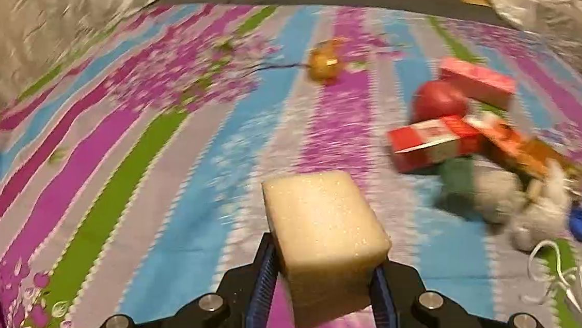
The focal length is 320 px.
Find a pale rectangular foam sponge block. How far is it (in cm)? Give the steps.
Pixel: (326, 223)
Opposite edges: (278, 257), (381, 224)
Apparent size = √((381 − 278)² + (257 − 224)²) = 108 px
Actual size ≈ 3.2 cm
Distance = focal length × actual size ÷ apparent size = 320 × 3.2 ÷ 108 = 9.5 cm
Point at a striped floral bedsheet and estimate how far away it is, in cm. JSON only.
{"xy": [123, 155], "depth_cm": 33.2}
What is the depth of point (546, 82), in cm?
54.2
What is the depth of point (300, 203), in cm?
9.8
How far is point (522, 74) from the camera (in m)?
0.561
